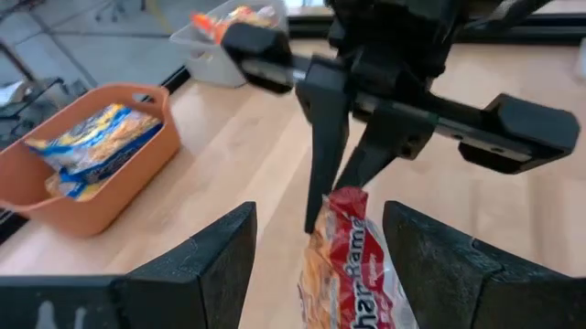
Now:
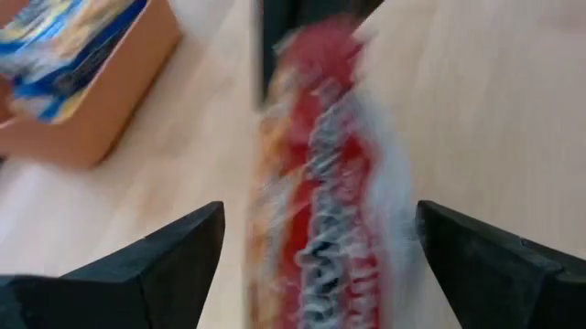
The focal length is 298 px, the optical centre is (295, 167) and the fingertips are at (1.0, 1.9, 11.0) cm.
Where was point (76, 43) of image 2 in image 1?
[109, 150]
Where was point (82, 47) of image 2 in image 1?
[112, 154]
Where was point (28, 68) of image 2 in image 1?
[74, 163]
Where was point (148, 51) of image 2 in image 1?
[155, 158]
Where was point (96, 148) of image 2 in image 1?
[99, 223]
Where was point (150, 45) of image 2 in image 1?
[157, 154]
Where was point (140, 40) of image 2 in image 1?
[151, 151]
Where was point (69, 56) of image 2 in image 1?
[102, 158]
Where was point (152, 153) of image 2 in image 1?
[139, 231]
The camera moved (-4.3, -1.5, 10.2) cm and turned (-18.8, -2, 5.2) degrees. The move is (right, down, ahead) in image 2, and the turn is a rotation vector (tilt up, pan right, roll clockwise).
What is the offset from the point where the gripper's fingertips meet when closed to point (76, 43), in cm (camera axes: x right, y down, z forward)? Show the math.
Match in image 1: (109, 150)
Lens distortion: small
Without the rotation = (109, 150) rotated by (18.8, 2, -5.2) degrees = (106, 66)
Parallax in x = 106 - 76 = 30 px
Pixels from centre = 106 - 295 = -189 px
Depth = (focal length * move right - pixels from centre * move ahead) / parallax = (298 * (-4.3) - (-189) * 10.2) / 30 = (-1281.4 - (-1927.8)) / 30 = 646.4 / 30 = 21.5 cm
Right of the camera ~ -16.1 cm
Down from the camera ~ -9.1 cm
From the fingertips = (right, down, depth) - fingertips = (-16.1, -9.1, 21.5) - (1.0, 1.9, 11.0) = (-17.1, -11.0, 10.5) cm
If I closed now, would that point be between the fingertips? no
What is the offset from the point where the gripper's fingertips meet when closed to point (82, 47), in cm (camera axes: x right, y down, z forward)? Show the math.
Match in image 1: (112, 154)
Lens distortion: small
Without the rotation = (112, 154) rotated by (18.8, 2, -5.2) degrees = (110, 70)
Parallax in x = 110 - 82 = 28 px
Pixels from centre = 110 - 295 = -185 px
Depth = (focal length * move right - pixels from centre * move ahead) / parallax = (298 * (-4.3) - (-185) * 10.2) / 28 = (-1281.4 - (-1887)) / 28 = 605.6 / 28 = 21.6 cm
Right of the camera ~ -15.7 cm
Down from the camera ~ -8.8 cm
From the fingertips = (right, down, depth) - fingertips = (-15.7, -8.8, 21.6) - (1.0, 1.9, 11.0) = (-16.7, -10.7, 10.6) cm
If I closed now, would that point be between the fingertips? no
